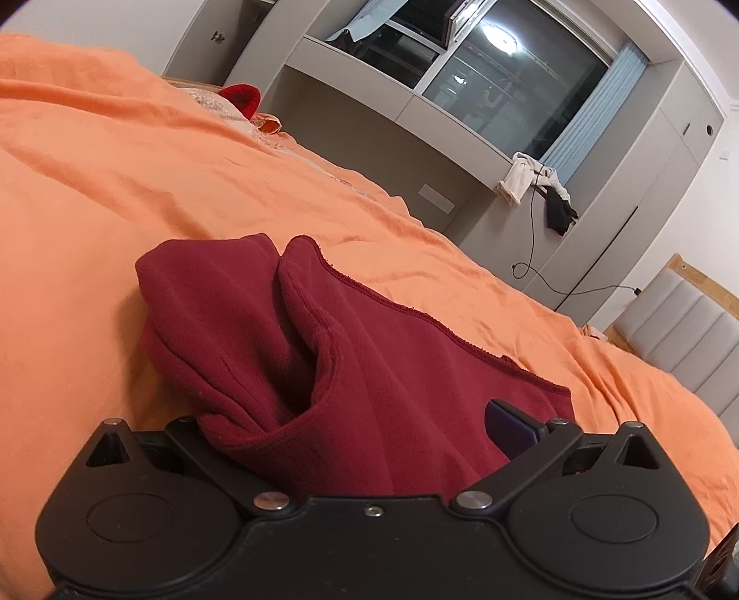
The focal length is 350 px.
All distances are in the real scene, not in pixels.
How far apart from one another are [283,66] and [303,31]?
0.235 m

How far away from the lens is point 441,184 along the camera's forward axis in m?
2.195

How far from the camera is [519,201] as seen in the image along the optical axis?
162.2cm

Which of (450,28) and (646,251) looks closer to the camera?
(450,28)

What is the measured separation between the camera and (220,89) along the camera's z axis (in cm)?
93.3

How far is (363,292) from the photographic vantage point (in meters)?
0.302

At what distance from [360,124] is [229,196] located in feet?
6.711

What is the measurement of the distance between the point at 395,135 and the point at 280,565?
2.360 metres

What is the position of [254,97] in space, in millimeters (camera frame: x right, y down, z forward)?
(-456, -794, 992)

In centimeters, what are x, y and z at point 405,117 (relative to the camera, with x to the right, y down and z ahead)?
(12.2, -104.1, 156.8)

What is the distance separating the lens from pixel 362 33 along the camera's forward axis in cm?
149.7

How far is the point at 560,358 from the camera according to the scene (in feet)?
1.939

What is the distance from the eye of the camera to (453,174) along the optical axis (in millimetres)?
2153

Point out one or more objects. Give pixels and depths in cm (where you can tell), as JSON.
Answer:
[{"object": "orange bed sheet", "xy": [116, 185], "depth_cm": 18.2}, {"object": "dark red knit garment", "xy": [379, 351]}, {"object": "padded headboard", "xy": [684, 323]}]

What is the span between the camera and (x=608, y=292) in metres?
1.898

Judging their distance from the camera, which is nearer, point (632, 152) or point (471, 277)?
point (471, 277)

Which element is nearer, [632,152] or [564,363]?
[564,363]

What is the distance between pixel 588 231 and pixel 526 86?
134.8cm
